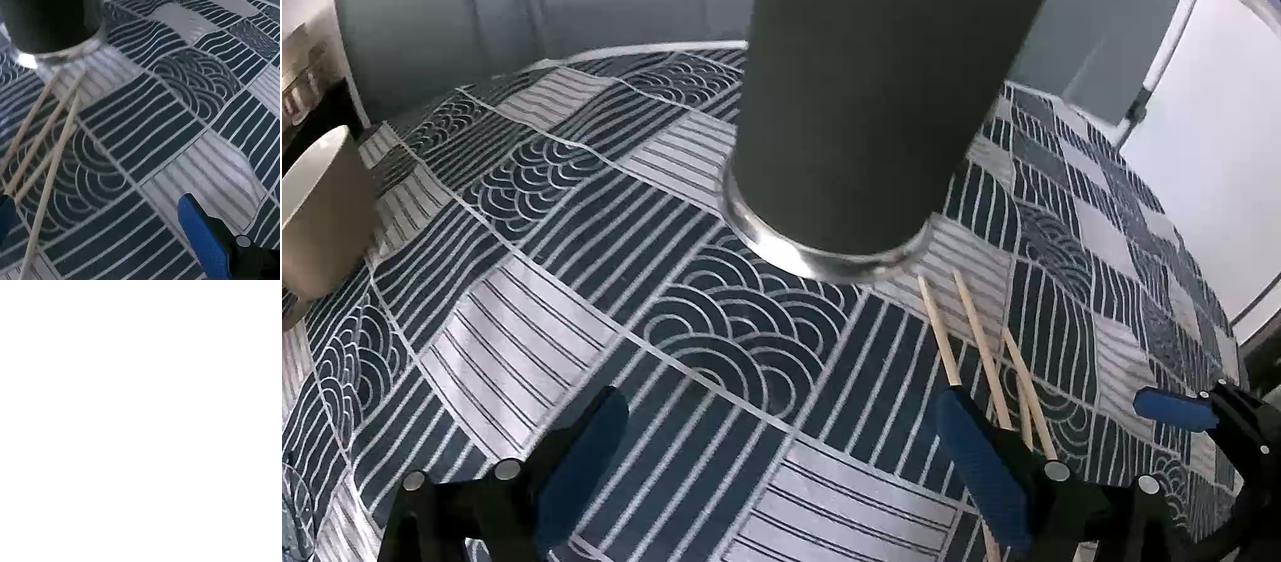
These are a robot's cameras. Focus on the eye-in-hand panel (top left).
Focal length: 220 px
Q1. Along the viewing direction, how far away is the loose chopsticks @ (53, 167)? Use inches. Return JSON.
A1. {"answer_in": 5.5}

Q2. Along the viewing direction, how far away is the spot at pixel (242, 124)? Use inches. Return JSON.
A2. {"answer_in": 6.6}

Q3. Along the viewing direction, how far away is the spot at pixel (10, 193)? Use inches. Return JSON.
A3. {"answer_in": 5.0}

Q4. Along the viewing direction, how far away is the spot at pixel (178, 127)? Use inches. Return JSON.
A4. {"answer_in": 6.4}

Q5. Along the viewing direction, how far away is the spot at pixel (230, 34)? Use inches. Return JSON.
A5. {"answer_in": 9.3}

Q6. Along the viewing direction, how far away is the spot at pixel (114, 20)? Use inches. Return JSON.
A6. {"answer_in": 9.2}

Q7. What's the distance from my viewpoint to the spot at pixel (144, 50)? Use inches. Return JSON.
A7. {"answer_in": 8.1}

